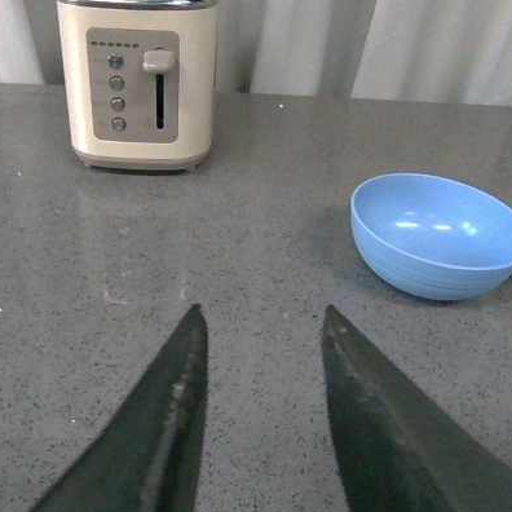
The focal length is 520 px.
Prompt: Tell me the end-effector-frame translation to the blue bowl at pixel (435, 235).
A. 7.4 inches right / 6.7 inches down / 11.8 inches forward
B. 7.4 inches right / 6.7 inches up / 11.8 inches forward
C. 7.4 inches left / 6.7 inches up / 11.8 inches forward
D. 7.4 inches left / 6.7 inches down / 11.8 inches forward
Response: A

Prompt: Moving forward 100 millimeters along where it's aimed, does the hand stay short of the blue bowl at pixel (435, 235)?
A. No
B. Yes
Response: B

